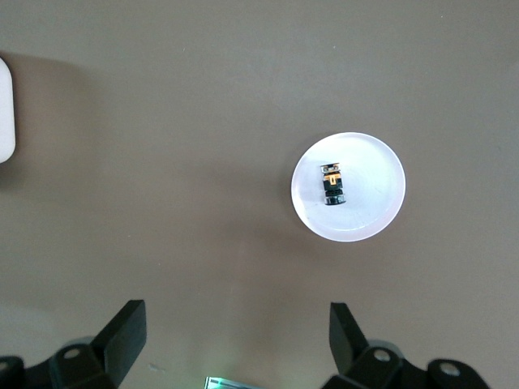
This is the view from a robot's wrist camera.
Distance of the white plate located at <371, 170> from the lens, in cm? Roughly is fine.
52cm.
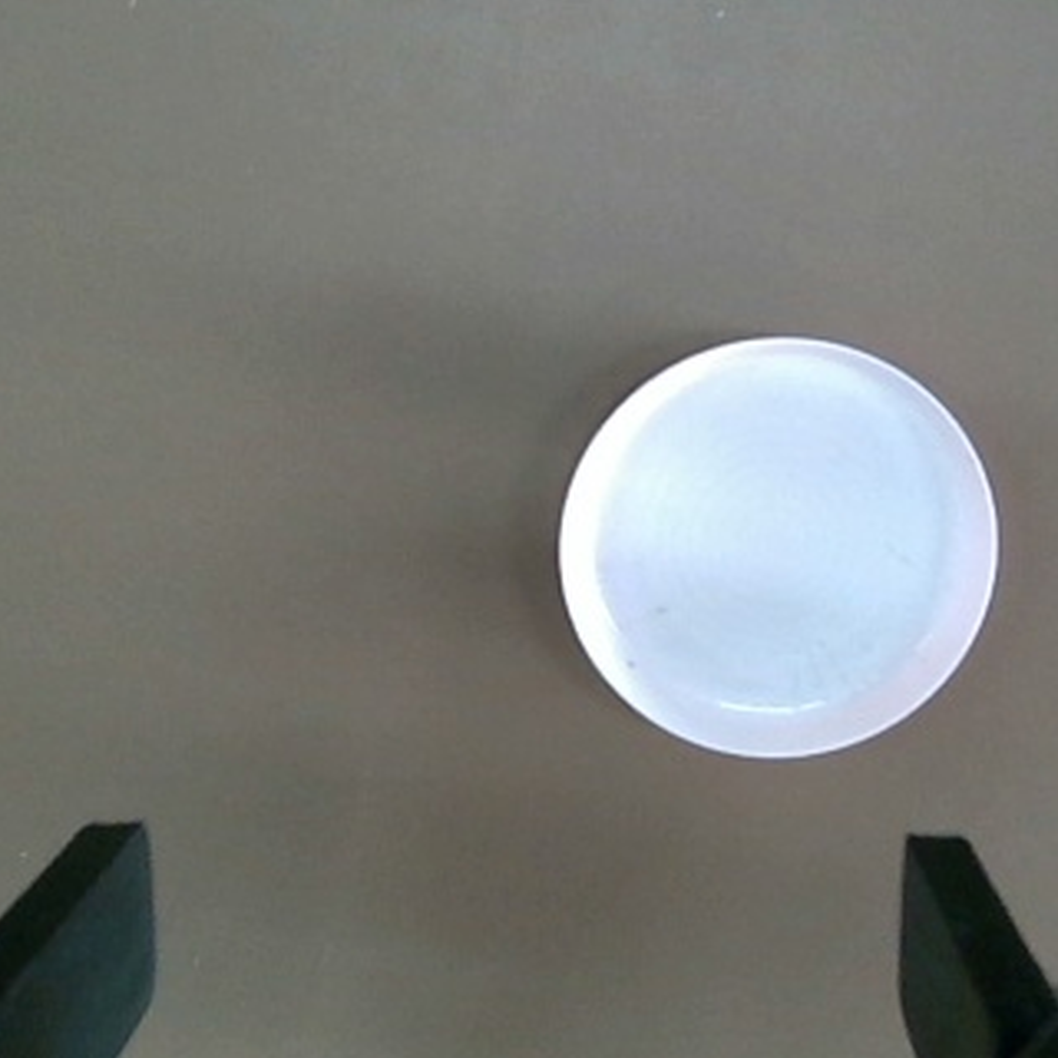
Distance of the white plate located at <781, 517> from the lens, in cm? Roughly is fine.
55cm.
